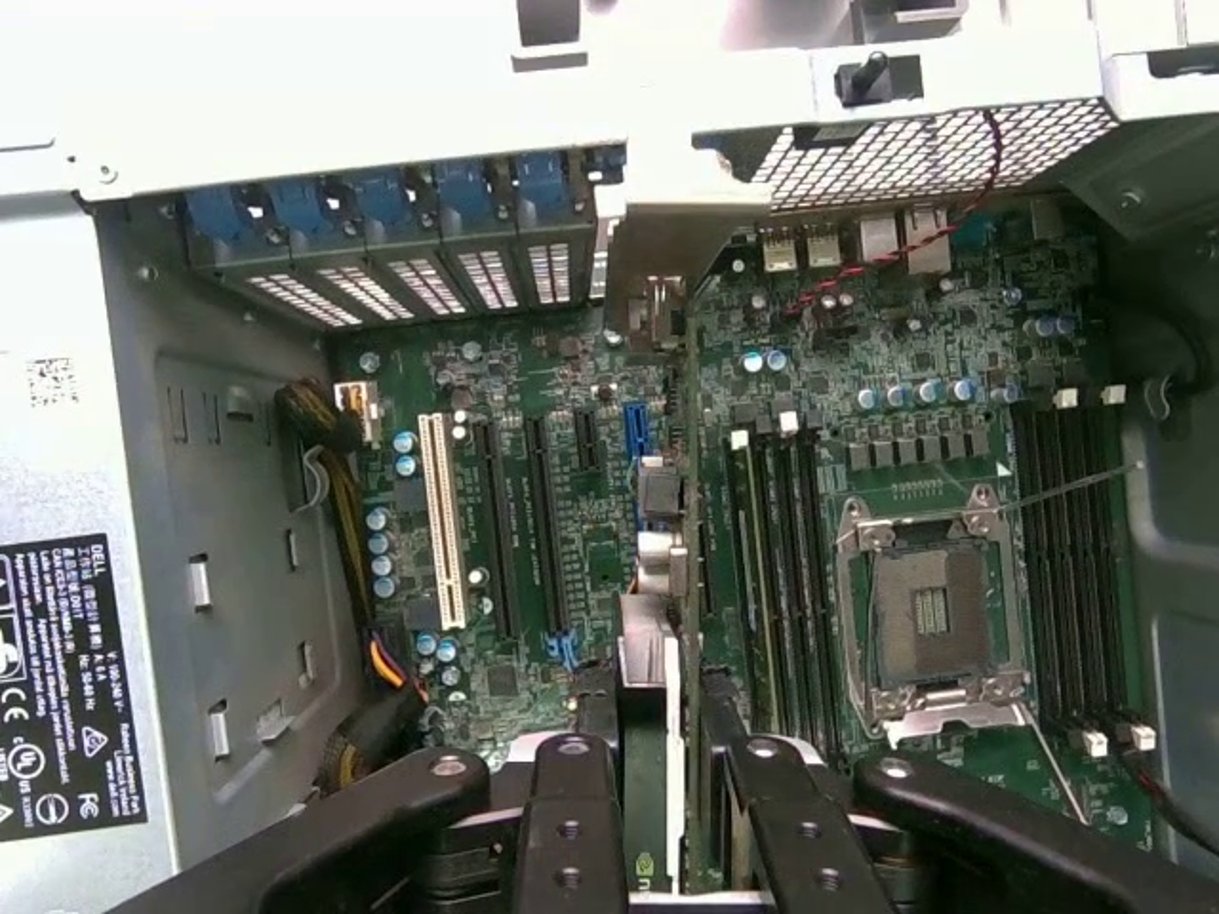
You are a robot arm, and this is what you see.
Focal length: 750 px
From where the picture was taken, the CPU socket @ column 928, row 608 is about 31.5cm away.
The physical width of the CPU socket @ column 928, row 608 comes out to 7.7cm.
